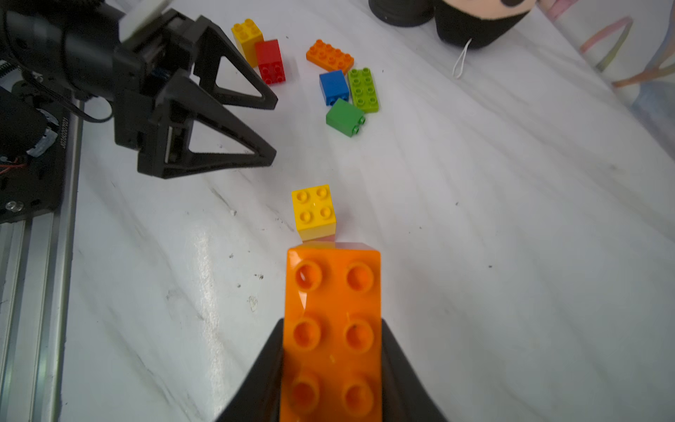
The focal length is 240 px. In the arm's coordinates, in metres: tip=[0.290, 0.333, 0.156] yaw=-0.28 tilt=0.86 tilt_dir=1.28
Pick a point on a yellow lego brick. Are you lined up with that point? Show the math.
Yellow lego brick: at (313, 203)
Spot straight below the gripper: (331, 336)
Offset right in the picture ≈ -0.013 m
Offset up in the picture ≈ 0.082 m
Picture right, in the arm's axes = (cos(yaw), sin(yaw)) = (cos(-0.28), sin(-0.28)) = (0.961, -0.276)
Picture up, in the arm's axes = (-sin(yaw), cos(yaw)) = (0.276, 0.961)
Move = offset right * picture right + offset up * picture up = -0.013 * (0.961, -0.276) + 0.082 * (0.276, 0.961) = (0.010, 0.082) m
Goal = tip + move = (0.290, 0.333) + (0.010, 0.082) = (0.300, 0.415) m
Distance to move = sqrt(0.010^2 + 0.082^2) = 0.083 m
Lined up (within 0.02 m)? 0.083 >= 0.02, so no
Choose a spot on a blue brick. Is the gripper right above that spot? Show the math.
Blue brick: at (334, 84)
Spot straight below the gripper: (331, 336)
Offset right in the picture ≈ 0.006 m
Offset up in the picture ≈ 0.262 m
Picture right, in the arm's axes = (cos(yaw), sin(yaw)) = (cos(-0.28), sin(-0.28)) = (0.961, -0.276)
Picture up, in the arm's axes = (-sin(yaw), cos(yaw)) = (0.276, 0.961)
Move = offset right * picture right + offset up * picture up = 0.006 * (0.961, -0.276) + 0.262 * (0.276, 0.961) = (0.078, 0.250) m
Goal = tip + move = (0.290, 0.333) + (0.078, 0.250) = (0.368, 0.583) m
Distance to move = sqrt(0.078^2 + 0.250^2) = 0.262 m
Lined up (within 0.02 m)? 0.262 >= 0.02, so no
